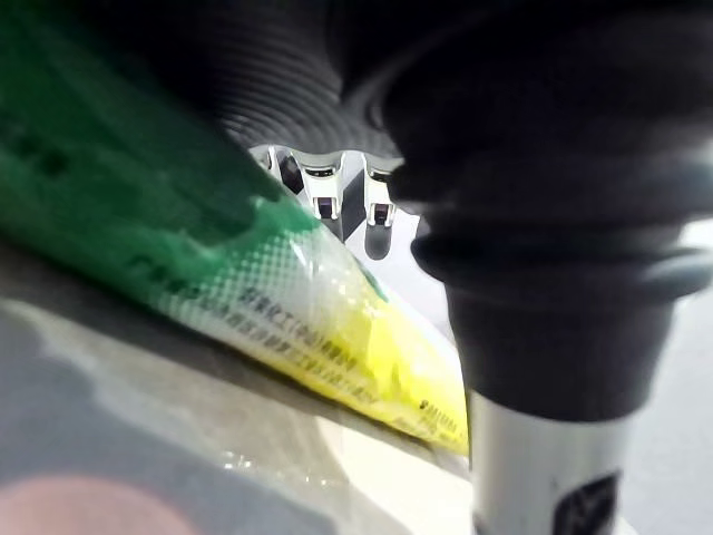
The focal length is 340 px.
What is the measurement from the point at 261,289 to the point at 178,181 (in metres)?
0.026

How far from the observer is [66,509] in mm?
42

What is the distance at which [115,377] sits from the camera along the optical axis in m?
0.065

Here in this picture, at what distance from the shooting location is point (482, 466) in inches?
2.71

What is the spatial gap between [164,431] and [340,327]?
4.4 cm

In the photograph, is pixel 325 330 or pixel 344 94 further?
pixel 325 330

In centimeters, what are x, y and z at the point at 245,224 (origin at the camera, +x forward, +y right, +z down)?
(7.0, -2.5, -1.2)

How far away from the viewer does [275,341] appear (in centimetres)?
8.2

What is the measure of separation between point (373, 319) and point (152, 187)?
0.209 feet

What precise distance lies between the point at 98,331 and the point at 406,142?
7.0 centimetres

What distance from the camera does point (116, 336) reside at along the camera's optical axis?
0.231 ft

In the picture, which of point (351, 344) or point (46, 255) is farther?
point (351, 344)

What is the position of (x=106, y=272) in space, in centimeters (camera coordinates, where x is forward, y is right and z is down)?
(6.6, -5.1, -0.1)

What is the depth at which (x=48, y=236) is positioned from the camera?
5.9cm

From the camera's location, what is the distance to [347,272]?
92 mm

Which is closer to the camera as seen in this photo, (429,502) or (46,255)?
(46,255)

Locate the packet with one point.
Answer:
(333, 324)

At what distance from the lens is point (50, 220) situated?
5.7cm
